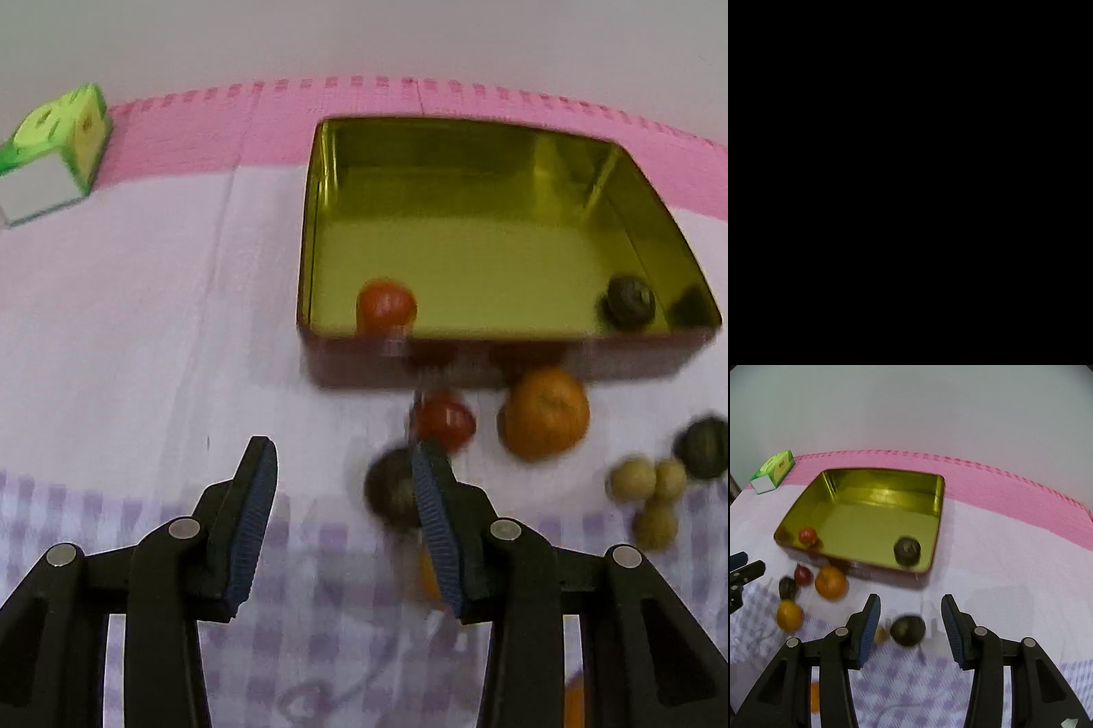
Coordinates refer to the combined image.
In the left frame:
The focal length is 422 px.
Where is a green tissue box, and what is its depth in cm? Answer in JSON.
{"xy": [49, 156], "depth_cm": 26.0}
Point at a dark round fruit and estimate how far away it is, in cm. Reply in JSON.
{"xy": [628, 302], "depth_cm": 20.8}
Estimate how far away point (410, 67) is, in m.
0.361
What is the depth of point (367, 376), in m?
0.192
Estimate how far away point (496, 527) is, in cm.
7.6
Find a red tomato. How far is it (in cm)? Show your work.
Location: (385, 304)
Edge pixels: (356, 305), (416, 311)
Apparent size = sqrt((416 - 356)^2 + (311 - 305)^2) = 60 px
Actual size ≈ 3.0 cm
Depth = focal length * actual size / apparent size = 422 * 3.0 / 60 = 21.1 cm
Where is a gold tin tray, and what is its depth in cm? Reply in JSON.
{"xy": [478, 142], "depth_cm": 26.9}
